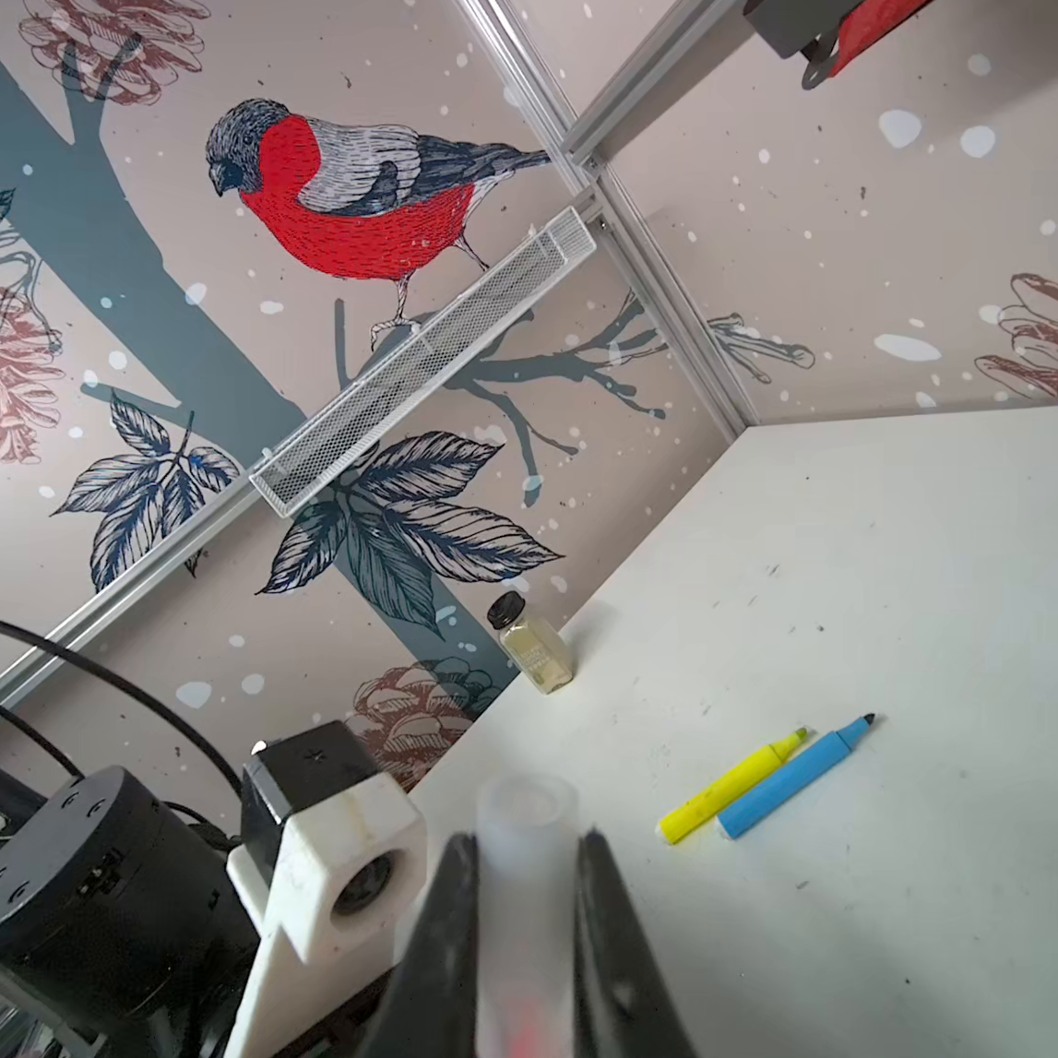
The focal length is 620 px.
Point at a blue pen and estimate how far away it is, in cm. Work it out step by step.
Position in the image: (821, 757)
Edges: (721, 830), (874, 717)
Span in pixels = sqrt((874 - 721)**2 + (830 - 717)**2) = 190 px
Physical span ~ 12.0 cm
Depth = focal length * physical span / span in pixels = 620 * 12.0 / 190 = 39.2 cm
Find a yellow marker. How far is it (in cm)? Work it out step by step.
Position in the image: (760, 765)
Edges: (663, 836), (808, 730)
Span in pixels = sqrt((808 - 663)**2 + (836 - 730)**2) = 180 px
Physical span ~ 12.1 cm
Depth = focal length * physical span / span in pixels = 620 * 12.1 / 180 = 41.7 cm
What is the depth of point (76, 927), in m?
0.194
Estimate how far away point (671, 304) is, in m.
0.844
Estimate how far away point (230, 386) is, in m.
0.693
